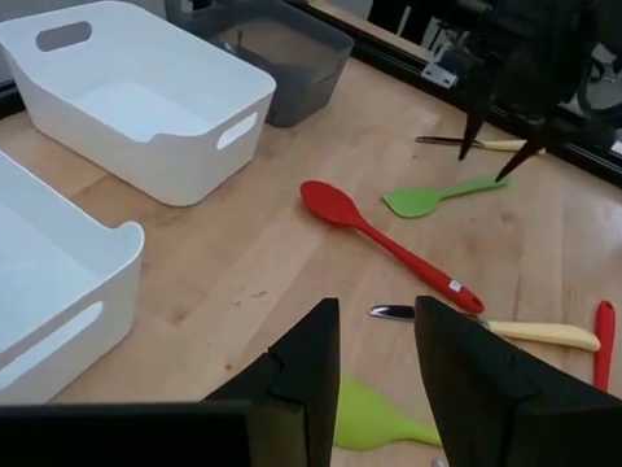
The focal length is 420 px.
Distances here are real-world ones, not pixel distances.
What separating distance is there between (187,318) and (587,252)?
43.5cm

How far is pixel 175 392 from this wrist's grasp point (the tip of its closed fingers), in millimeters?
196

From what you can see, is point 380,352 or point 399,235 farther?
point 399,235

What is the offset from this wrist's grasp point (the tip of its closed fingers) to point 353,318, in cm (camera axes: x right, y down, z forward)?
(1.7, 4.6, 21.7)

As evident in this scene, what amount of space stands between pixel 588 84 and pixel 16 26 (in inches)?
18.39

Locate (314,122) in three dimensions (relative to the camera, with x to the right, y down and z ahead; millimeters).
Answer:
(5, -133, 508)

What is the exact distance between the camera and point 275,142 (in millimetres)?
462

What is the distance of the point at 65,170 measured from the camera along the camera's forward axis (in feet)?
1.192

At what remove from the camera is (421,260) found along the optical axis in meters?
0.372

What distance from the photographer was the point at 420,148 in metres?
0.527

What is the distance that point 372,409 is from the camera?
10.75 inches

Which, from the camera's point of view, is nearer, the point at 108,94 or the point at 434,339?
the point at 434,339

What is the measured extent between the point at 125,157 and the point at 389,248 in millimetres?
234

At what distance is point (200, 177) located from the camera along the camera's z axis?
34.8 cm

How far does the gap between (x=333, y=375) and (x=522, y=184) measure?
525 millimetres

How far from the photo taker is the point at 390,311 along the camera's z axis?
0.337 metres

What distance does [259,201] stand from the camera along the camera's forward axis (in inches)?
15.47

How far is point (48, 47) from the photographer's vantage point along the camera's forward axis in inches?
15.01

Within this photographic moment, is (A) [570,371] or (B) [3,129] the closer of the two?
(A) [570,371]

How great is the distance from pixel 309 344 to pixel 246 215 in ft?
1.002

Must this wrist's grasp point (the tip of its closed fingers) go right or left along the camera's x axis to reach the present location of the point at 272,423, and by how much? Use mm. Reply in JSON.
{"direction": "left", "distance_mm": 20}

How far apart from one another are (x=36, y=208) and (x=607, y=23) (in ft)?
1.376

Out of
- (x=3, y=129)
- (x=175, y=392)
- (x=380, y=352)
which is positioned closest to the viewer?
(x=175, y=392)

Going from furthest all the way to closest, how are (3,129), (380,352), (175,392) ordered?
(3,129) > (380,352) > (175,392)

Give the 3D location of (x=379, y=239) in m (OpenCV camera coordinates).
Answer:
(0.062, 0.005, 0.380)

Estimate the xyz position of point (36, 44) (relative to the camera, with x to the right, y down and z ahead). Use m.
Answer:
(-0.230, -0.159, 0.366)

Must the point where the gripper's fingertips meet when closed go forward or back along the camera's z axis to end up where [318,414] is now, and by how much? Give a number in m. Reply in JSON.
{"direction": "back", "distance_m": 0.040}
